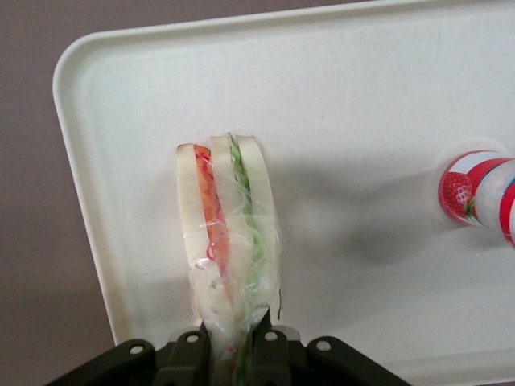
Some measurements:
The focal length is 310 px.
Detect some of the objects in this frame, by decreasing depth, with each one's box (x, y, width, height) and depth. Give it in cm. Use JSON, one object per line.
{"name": "white tray", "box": [54, 0, 461, 385], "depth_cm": 19.3}
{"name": "red and white bottle", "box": [439, 150, 76, 96], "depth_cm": 17.6}

